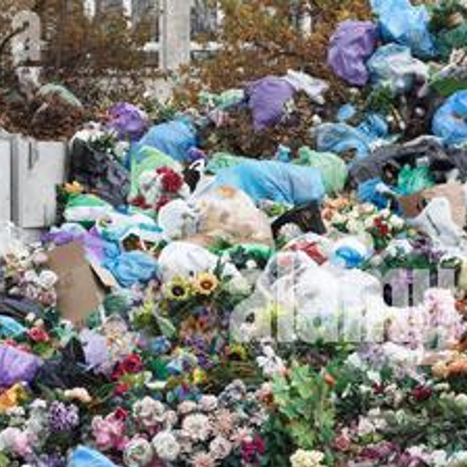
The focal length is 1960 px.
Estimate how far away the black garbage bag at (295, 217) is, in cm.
1261.7
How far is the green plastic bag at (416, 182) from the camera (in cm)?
1365.6
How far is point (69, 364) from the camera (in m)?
10.41
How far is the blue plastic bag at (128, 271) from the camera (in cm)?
1195.3
